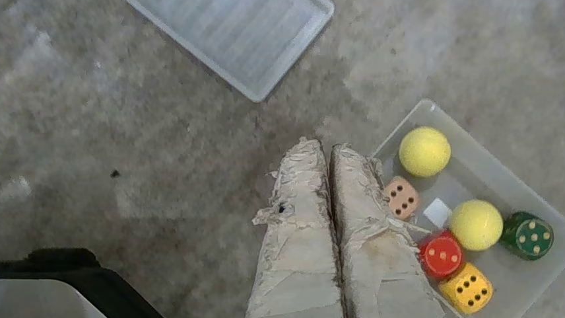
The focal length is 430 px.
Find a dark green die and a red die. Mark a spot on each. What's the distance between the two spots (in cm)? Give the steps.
Dark green die: at (527, 238), depth ~ 52.5 cm
Red die: at (442, 258), depth ~ 52.5 cm
Offset in the image plane ~ 11.0 cm
Depth offset = 52.5 - 52.5 = 0.0 cm
Total distance = sqrt(offset in the image plane**2 + depth offset**2) = sqrt(11.0**2 + 0.0**2) = 11.0 cm
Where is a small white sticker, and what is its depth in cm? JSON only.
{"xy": [436, 212], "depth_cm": 57.8}
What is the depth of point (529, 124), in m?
0.582
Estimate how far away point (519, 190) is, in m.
0.521
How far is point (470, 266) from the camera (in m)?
0.531
